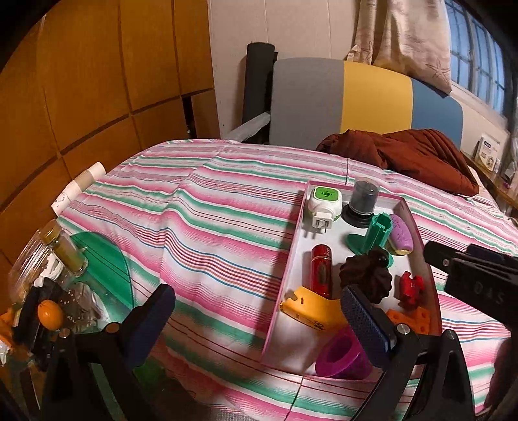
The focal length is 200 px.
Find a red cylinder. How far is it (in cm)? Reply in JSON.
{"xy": [320, 253], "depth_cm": 22.0}
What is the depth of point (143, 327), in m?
0.066
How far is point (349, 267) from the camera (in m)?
0.190
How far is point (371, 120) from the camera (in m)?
0.755
